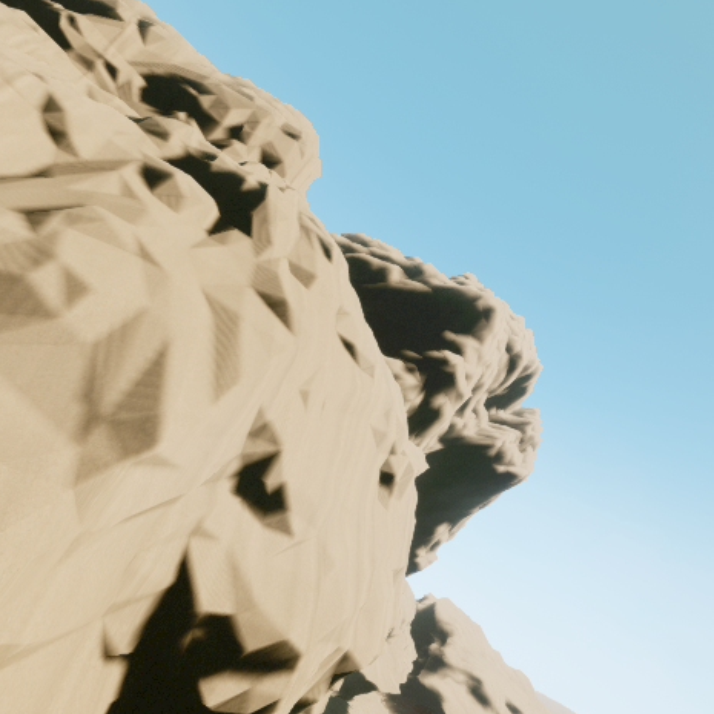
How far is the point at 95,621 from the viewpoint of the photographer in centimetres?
695

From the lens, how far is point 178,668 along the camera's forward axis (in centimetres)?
793

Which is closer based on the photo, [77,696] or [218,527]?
[77,696]

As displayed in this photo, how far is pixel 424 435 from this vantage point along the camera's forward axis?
3192cm

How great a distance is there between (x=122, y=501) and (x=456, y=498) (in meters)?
38.2

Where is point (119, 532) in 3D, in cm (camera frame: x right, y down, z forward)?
(-311, 234, 661)

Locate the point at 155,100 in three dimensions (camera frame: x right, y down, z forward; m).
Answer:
(-6.82, -8.75, 18.64)

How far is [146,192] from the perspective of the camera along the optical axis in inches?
434

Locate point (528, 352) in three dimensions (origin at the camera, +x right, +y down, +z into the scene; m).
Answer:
(14.97, -0.30, 41.38)

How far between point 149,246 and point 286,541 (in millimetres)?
6002

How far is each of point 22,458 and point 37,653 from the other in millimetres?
2539

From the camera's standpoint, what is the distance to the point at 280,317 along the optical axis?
10112mm

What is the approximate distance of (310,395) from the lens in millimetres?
10207

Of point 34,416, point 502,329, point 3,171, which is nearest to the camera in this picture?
point 34,416

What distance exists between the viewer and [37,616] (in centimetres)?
550

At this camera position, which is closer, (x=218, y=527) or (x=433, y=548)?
(x=218, y=527)

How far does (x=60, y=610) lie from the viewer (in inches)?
228

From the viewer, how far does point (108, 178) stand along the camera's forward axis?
10481mm

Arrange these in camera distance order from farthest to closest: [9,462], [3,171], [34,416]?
[3,171] > [34,416] > [9,462]

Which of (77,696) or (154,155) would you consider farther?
(154,155)

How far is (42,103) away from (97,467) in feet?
28.9

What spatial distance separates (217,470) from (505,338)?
33.3m

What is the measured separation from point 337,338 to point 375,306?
19684 millimetres
